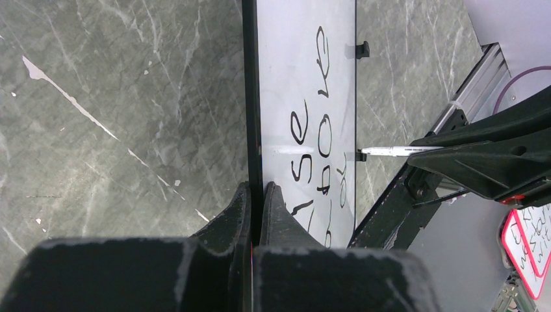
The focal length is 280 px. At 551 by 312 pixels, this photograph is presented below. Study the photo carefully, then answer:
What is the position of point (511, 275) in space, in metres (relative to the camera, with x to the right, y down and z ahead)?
(0.599, 0.299, 0.703)

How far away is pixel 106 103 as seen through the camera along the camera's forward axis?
10.86 inches

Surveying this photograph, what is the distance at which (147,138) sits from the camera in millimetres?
296

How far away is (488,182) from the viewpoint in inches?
9.67

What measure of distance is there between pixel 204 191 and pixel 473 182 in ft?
0.902

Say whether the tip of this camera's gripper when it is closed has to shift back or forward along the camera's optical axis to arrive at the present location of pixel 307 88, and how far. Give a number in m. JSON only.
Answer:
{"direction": "forward", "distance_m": 0.042}

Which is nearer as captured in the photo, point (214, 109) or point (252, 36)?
point (252, 36)

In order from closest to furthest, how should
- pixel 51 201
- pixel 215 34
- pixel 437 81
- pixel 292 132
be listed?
1. pixel 292 132
2. pixel 51 201
3. pixel 215 34
4. pixel 437 81

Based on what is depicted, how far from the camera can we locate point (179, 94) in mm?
307

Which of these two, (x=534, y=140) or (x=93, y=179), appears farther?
(x=93, y=179)

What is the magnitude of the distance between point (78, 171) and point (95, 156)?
0.020 metres

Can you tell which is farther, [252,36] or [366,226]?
[366,226]

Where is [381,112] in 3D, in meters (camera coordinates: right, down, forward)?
(0.171, -0.074, 0.451)

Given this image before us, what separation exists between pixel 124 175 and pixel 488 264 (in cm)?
78.4

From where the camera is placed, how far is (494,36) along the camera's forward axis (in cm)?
58.0

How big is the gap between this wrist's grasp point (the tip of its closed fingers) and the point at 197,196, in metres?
0.198

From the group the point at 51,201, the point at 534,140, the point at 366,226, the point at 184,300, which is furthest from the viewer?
the point at 366,226

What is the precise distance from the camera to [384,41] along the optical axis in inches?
17.37

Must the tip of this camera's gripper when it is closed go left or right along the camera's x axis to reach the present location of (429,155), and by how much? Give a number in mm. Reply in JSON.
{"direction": "right", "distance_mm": 146}

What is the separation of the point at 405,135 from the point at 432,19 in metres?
0.212

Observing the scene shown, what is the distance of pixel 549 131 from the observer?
197mm

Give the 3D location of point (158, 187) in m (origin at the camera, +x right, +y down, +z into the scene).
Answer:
(-0.127, 0.033, 0.305)

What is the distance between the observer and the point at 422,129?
0.502m

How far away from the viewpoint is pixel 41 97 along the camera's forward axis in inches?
9.93

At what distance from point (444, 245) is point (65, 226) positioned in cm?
62.9

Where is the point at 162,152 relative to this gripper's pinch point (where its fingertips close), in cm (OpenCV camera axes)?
(-11.6, -2.3, 15.5)

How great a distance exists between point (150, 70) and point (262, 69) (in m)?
0.206
